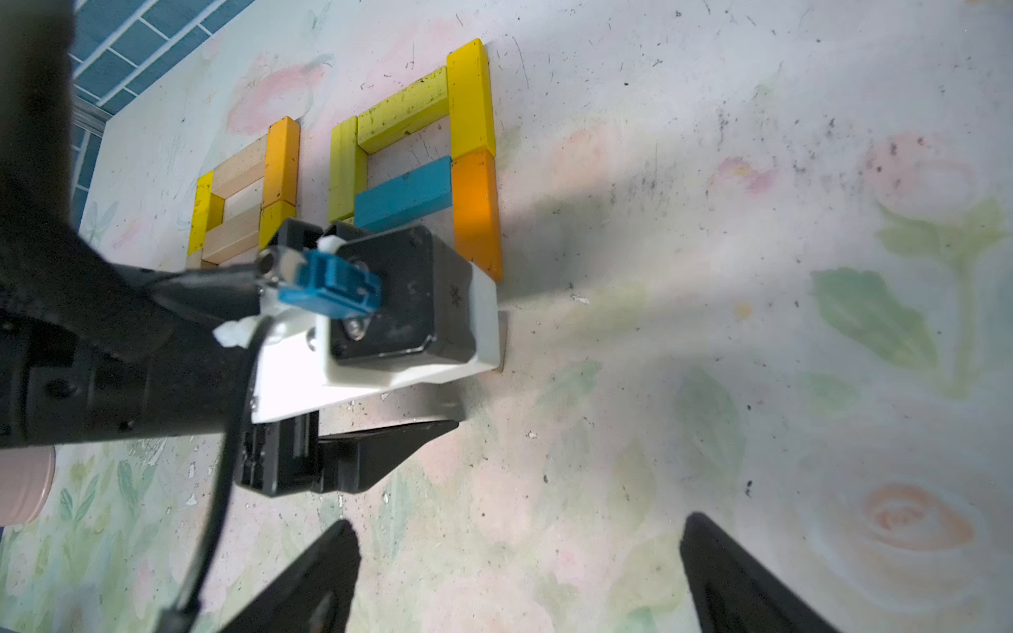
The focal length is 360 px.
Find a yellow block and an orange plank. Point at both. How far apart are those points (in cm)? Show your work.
Yellow block: at (417, 106), depth ≈ 28.1 cm
Orange plank: at (472, 170), depth ≈ 24.5 cm
Offset in the image plane ≈ 7.9 cm
Depth offset = 28.1 − 24.5 = 3.6 cm
Total distance = √(offset in the image plane² + depth offset²) = √(7.9² + 3.6²) = 8.7 cm
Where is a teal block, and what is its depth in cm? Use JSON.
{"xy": [409, 196], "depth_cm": 26.4}
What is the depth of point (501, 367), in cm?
22.1
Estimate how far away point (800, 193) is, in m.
0.18
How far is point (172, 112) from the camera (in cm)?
50.7
